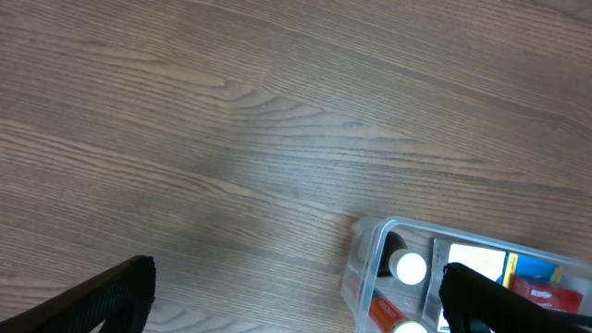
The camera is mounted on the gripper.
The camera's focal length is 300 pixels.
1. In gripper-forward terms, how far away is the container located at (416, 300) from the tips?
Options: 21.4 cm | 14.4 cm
21.4 cm
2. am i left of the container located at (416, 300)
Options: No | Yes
Yes
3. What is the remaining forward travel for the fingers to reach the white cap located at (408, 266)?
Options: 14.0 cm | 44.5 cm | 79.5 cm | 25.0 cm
14.0 cm
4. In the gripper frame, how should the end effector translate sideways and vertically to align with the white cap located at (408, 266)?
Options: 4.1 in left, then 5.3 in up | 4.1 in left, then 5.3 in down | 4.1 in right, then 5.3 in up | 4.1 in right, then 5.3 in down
4.1 in right, then 5.3 in down
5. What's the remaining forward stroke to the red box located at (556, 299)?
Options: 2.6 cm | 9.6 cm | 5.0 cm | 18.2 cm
18.2 cm
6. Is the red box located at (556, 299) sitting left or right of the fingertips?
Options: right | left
right
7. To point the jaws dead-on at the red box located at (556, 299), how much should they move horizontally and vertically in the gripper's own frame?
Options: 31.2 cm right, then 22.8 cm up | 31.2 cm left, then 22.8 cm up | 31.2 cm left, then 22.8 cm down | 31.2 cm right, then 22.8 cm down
31.2 cm right, then 22.8 cm down
